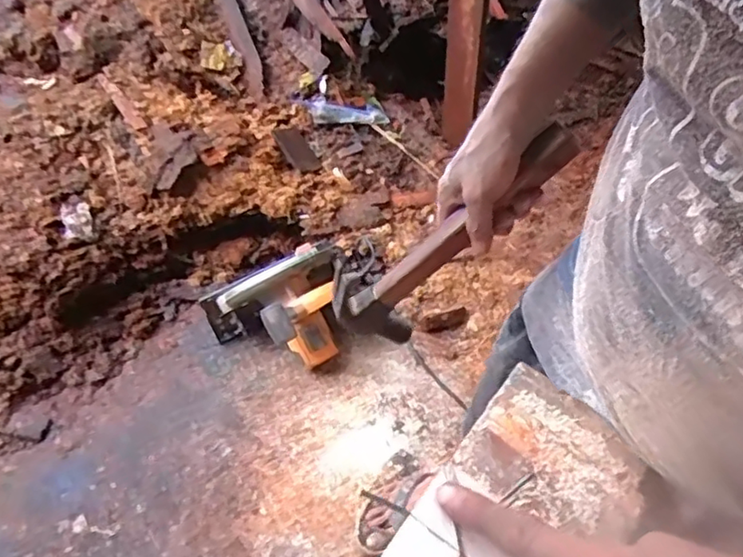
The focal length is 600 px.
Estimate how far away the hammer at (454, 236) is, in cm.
55.9
